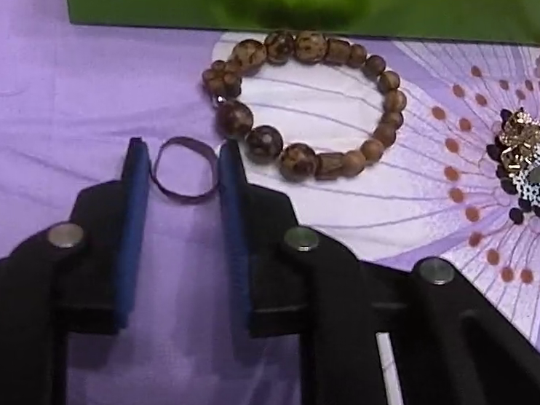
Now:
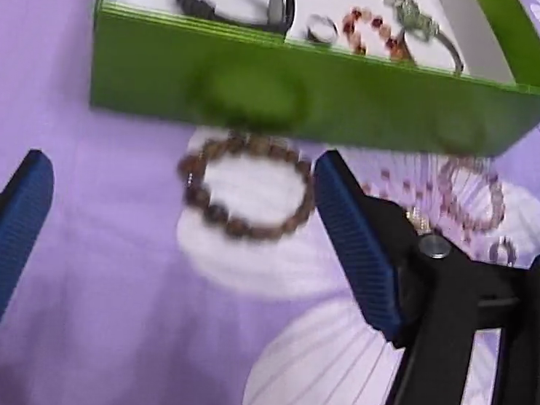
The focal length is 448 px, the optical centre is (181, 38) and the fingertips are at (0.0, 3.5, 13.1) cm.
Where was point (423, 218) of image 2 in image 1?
[535, 123]
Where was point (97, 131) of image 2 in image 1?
[85, 52]
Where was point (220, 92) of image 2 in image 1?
out of view
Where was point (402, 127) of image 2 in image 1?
[484, 11]
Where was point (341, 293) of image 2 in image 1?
[459, 236]
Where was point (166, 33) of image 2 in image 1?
out of view
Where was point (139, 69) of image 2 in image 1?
out of view
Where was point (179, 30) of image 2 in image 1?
out of view
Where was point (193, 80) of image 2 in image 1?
out of view
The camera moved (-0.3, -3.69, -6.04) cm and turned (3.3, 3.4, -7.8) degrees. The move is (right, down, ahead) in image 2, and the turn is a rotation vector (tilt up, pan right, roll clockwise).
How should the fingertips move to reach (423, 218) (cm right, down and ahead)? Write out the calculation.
Match in image 1: (535, 123)
Lens distortion: too large to triangulate
Estimated depth ≈ 21.1 cm
Right of the camera ≈ 13.7 cm
Down from the camera ≈ 10.2 cm
Offset = (right, down, depth) - fingertips = (13.7, 10.2, 21.1) - (0.0, 3.5, 13.1) = (13.7, 6.7, 8.0) cm
Between the fingers? no
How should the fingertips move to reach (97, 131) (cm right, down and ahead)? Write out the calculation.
Match in image 1: (85, 52)
Lens distortion: small
Corrected for the turn = (85, 52) rotated by (-3.3, -3.4, 7.8) degrees = (54, 63)
Disparity in y = 63 - 131 = -68 px
Pixels from centre = 63 - 38 = 25 px
Depth = (focal length * move down - pixels from centre * move ahead) / disparity = (448 * (-3.69) - 25 * (-6.04)) / (-68) = (-1653.12 - (-151)) / (-68) = -1502.12 / (-68) = 22.1 cm
Right of the camera = (x - centre x) * depth / focal length = (97 - 181) * 22.1 / 448 = -4.1 cm
Down from the camera = (y - centre y) * depth / focal length = (131 - 38) * 22.1 / 448 = 4.6 cm
Offset = (right, down, depth) - fingertips = (-4.1, 4.6, 22.1) - (0.0, 3.5, 13.1) = (-4.1, 1.1, 9.0) cm
Between the fingers? no
